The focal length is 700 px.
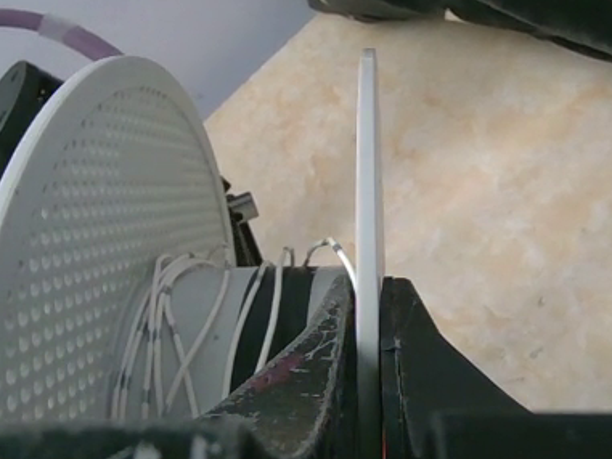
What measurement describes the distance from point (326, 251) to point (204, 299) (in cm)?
45.5

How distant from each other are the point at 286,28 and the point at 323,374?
2.680 ft

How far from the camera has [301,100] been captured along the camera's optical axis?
0.760 metres

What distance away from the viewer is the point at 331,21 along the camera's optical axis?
2.606ft

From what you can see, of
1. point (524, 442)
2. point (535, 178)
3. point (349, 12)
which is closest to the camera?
point (524, 442)

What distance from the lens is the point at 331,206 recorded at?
0.660 meters

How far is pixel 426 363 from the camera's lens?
9.4 centimetres

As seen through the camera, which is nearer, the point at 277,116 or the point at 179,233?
the point at 179,233

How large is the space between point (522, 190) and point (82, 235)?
0.444 metres

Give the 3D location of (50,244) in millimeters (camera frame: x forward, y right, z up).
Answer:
(144, -49, -3)

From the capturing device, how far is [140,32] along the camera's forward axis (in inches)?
31.38

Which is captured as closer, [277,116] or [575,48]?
[575,48]

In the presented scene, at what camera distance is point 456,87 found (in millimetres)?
633

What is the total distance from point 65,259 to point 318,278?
0.064m

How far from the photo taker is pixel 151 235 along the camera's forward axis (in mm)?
192

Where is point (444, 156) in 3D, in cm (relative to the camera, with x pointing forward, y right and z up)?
(60.5, 12.4, 6.5)

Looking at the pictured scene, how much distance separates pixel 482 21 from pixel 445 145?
0.372 ft

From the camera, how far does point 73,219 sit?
0.506ft

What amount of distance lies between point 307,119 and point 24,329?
61.9 centimetres

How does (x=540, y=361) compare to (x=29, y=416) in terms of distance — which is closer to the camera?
(x=29, y=416)

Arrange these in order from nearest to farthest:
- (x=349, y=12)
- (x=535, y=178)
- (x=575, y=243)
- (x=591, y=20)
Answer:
1. (x=591, y=20)
2. (x=575, y=243)
3. (x=535, y=178)
4. (x=349, y=12)

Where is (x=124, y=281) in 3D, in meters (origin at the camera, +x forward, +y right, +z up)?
(0.177, -0.043, -0.012)

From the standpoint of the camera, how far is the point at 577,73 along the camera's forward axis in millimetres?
559
